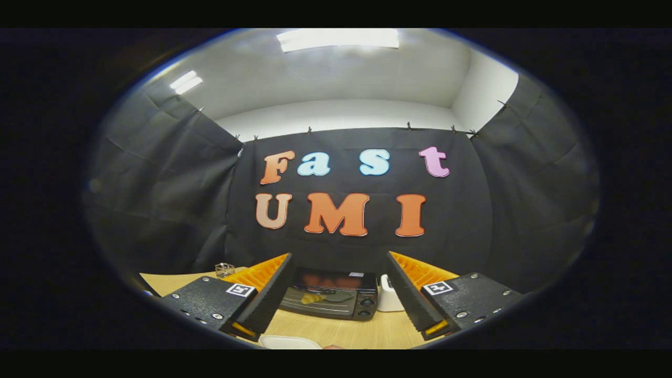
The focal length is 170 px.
How far is the surface at <234, 192> from me, looking through this camera? Roughly is fine. Tell me briefly.
=> 116 centimeters or so.
How far is the surface at <285, 214> from me, looking through this camera? Roughly is fine. Tell me briefly.
=> 103 centimeters or so.
How far is the surface at <248, 151> from me, looking through this camera? Roughly is fine. Tell me briefly.
=> 131 centimeters or so.
How far is the surface at <243, 286> from me, looking through this camera? Roughly is fine. Tell me briefly.
=> 7 centimeters or so.
How far is the surface at <371, 268> from me, looking through this camera? Roughly is fine. Tell me briefly.
=> 83 centimeters or so.
